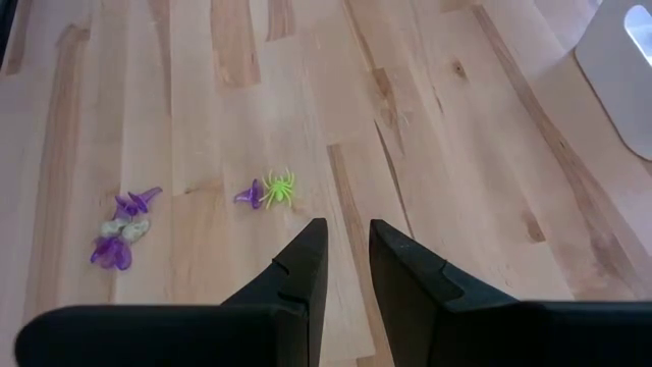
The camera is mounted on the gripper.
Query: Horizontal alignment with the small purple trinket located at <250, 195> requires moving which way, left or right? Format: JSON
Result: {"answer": "left"}
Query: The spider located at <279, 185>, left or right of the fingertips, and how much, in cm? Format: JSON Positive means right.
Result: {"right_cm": -4.5}
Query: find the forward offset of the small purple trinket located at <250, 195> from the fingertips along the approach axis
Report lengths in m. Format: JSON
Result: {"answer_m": 0.143}
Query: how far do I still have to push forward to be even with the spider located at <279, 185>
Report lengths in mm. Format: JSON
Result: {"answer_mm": 147}
